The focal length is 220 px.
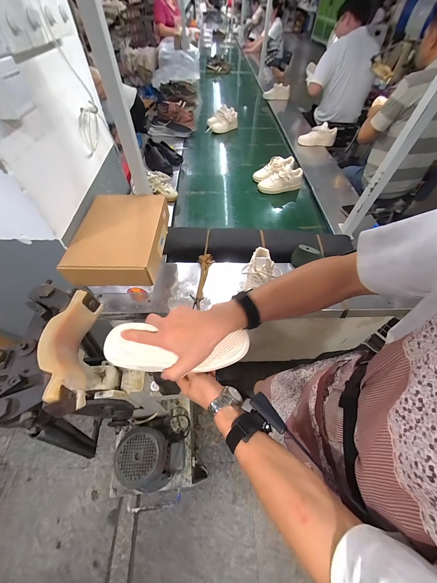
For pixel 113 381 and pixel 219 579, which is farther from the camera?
pixel 219 579

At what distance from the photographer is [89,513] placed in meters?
1.016

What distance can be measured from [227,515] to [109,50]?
167.5 centimetres

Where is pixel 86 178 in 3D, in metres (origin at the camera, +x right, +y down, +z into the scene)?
(-0.464, -0.397, 0.788)

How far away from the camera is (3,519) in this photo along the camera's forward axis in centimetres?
100.5

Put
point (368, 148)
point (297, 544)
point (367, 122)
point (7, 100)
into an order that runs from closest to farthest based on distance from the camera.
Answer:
point (297, 544) → point (7, 100) → point (367, 122) → point (368, 148)

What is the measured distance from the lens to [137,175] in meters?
0.769

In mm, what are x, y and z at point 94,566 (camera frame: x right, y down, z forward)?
(-511, 1134, 925)

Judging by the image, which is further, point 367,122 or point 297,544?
point 367,122

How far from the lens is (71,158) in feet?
2.330

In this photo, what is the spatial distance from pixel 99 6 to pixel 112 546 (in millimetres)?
1772

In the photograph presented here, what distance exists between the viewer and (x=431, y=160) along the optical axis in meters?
1.227

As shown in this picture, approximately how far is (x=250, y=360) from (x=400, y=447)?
1.169m

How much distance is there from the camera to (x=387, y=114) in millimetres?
1091

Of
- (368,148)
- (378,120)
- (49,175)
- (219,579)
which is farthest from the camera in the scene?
(368,148)

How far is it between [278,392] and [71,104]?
1.090 metres

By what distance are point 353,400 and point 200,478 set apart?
41.40 inches

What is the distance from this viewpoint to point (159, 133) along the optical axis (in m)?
1.609

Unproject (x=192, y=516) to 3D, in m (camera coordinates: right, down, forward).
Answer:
(-0.117, 1.017, 1.015)

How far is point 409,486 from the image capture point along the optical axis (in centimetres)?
20.5

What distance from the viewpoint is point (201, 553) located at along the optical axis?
3.086ft

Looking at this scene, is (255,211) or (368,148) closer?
(255,211)

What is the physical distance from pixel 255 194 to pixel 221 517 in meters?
1.600
